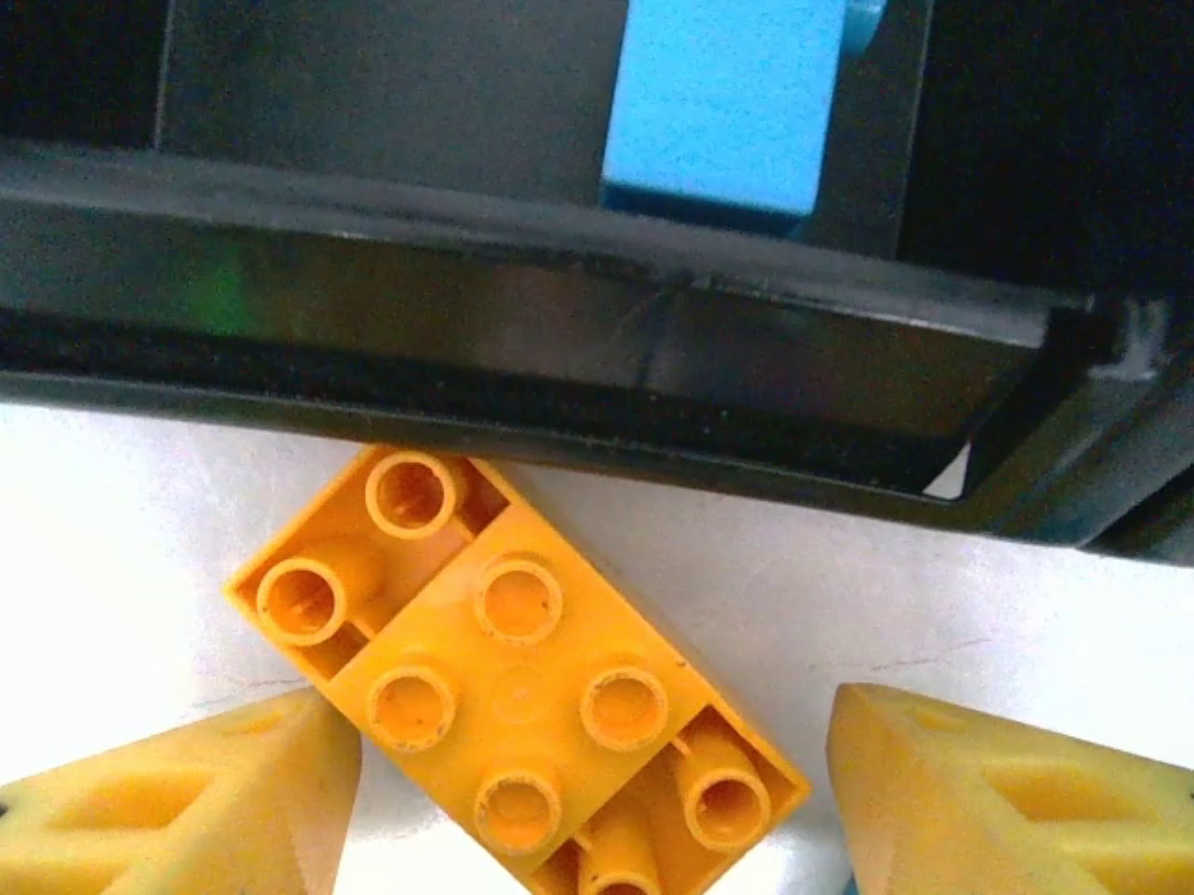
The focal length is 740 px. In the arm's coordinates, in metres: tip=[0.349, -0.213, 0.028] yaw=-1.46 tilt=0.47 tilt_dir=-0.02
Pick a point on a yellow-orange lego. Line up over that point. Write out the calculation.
Yellow-orange lego: pixel (513, 702)
Going straight down, the gripper lands at: (592, 726)
Offset right in the picture: about -0.009 m
Offset up in the picture: about 0.009 m
Picture right, in the arm's axes = (cos(yaw), sin(yaw)) = (cos(-1.46), sin(-1.46)) = (0.111, -0.994)
Picture up, in the arm's axes = (-sin(yaw), cos(yaw)) = (0.994, 0.111)
Move = offset right * picture right + offset up * picture up = -0.009 * (0.111, -0.994) + 0.009 * (0.994, 0.111) = (0.008, 0.010) m
Goal = tip + move = (0.349, -0.213) + (0.008, 0.010) = (0.357, -0.203) m
Length of the move = sqrt(0.008^2 + 0.010^2) = 0.013 m
Lined up to begin with (within 0.02 m)? 0.013 < 0.02, so yes
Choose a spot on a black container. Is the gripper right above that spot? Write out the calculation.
Black container: pixel (560, 364)
Going straight down, the gripper lands at: (592, 726)
Offset right in the picture: about -0.004 m
Offset up in the picture: about 0.042 m
Picture right, in the arm's axes = (cos(yaw), sin(yaw)) = (cos(-1.46), sin(-1.46)) = (0.111, -0.994)
Picture up, in the arm's axes = (-sin(yaw), cos(yaw)) = (0.994, 0.111)
Move = offset right * picture right + offset up * picture up = -0.004 * (0.111, -0.994) + 0.042 * (0.994, 0.111) = (0.041, 0.009) m
Goal = tip + move = (0.349, -0.213) + (0.041, 0.009) = (0.390, -0.204) m
Length of the move = sqrt(0.041^2 + 0.009^2) = 0.042 m
Lined up (within 0.02 m)? 0.042 >= 0.02, so no
